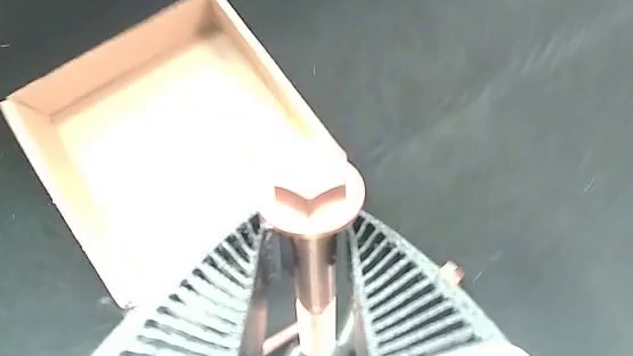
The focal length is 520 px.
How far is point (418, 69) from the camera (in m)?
0.42
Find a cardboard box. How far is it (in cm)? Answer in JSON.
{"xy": [148, 136], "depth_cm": 37.8}
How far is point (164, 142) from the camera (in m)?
0.38
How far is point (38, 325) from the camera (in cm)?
32.0
